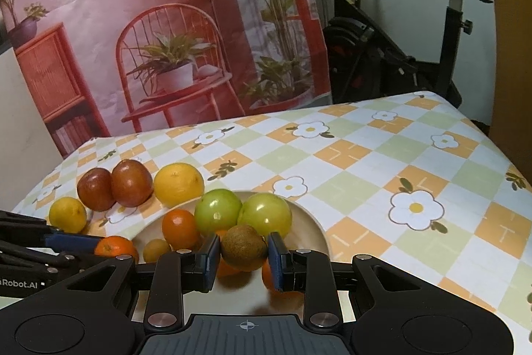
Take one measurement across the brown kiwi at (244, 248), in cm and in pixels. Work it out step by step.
Real size: about 2.5 cm
Edges: (244, 224), (244, 271)
Apparent size = 271 - 224 = 47 px
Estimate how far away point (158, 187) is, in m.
0.304
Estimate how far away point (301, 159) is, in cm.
35.1
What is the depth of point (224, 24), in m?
0.967
